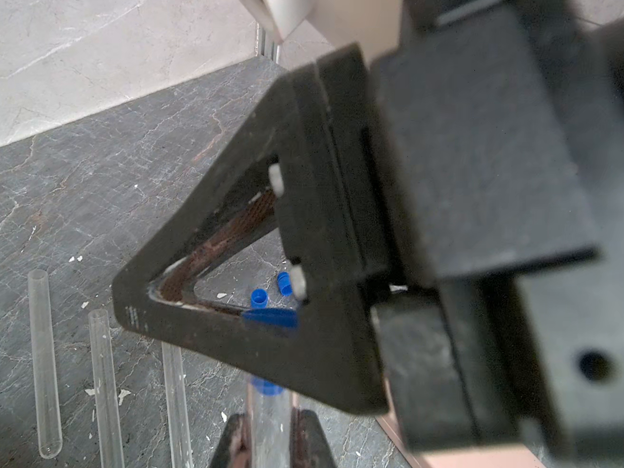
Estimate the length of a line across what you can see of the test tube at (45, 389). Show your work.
Real span ≈ 15.4 cm
Opposite edges: (35, 269), (51, 457)
Span in pixels = sqrt((51 - 35)^2 + (457 - 269)^2) = 189 px
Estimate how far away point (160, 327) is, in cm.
9.1
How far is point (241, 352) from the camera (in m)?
0.07
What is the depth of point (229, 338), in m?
0.08
